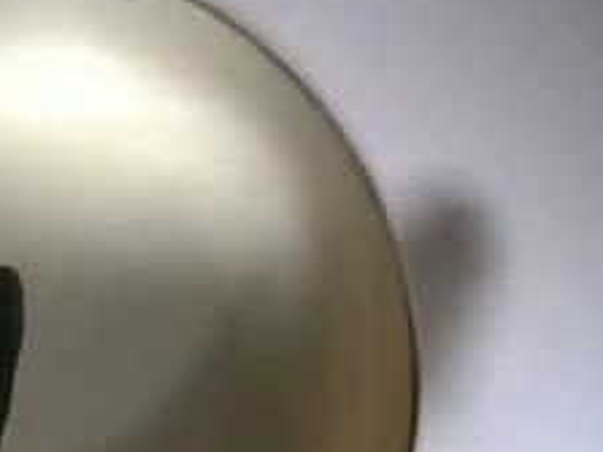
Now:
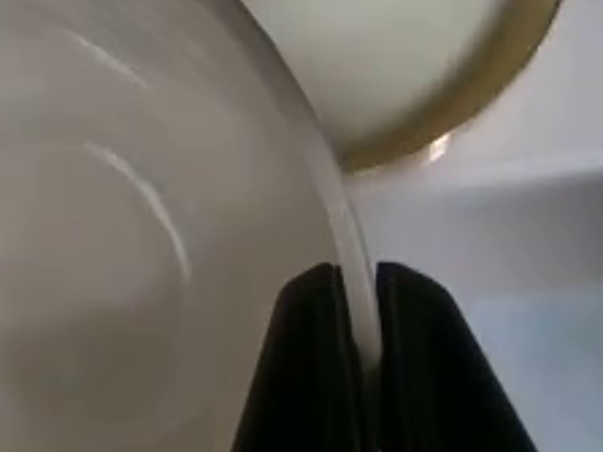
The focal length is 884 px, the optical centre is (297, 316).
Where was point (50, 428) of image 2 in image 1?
out of view
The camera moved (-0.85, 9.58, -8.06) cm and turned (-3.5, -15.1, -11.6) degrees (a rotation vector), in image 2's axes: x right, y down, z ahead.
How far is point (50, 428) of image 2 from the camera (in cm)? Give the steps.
In image 1: out of view, so can't triangulate
Estimated depth ≈ 19.8 cm
